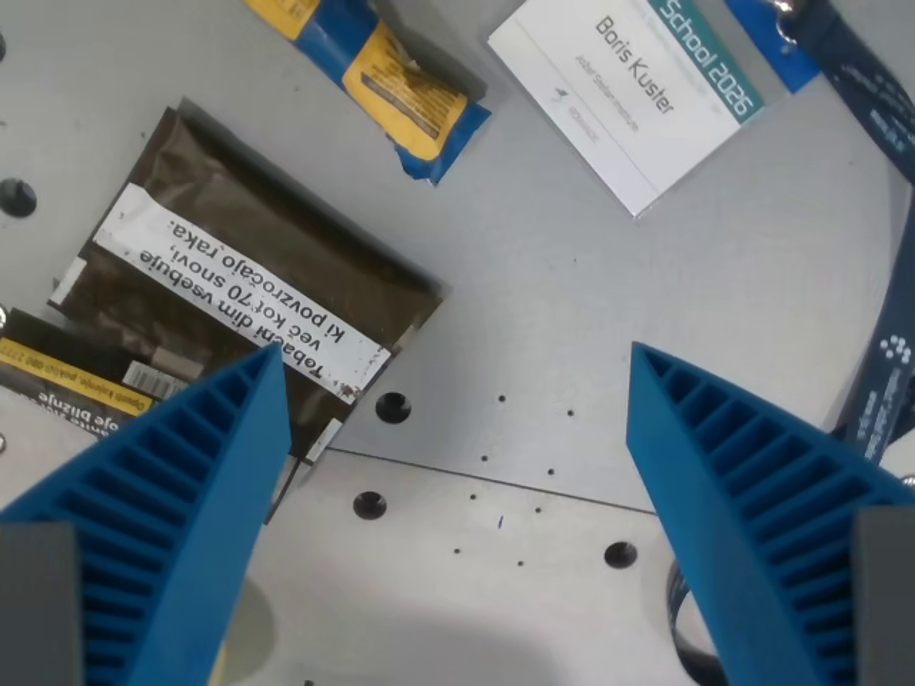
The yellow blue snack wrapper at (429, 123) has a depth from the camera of three hundred fifty millimetres.
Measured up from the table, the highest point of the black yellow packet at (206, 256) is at sixteen millimetres.
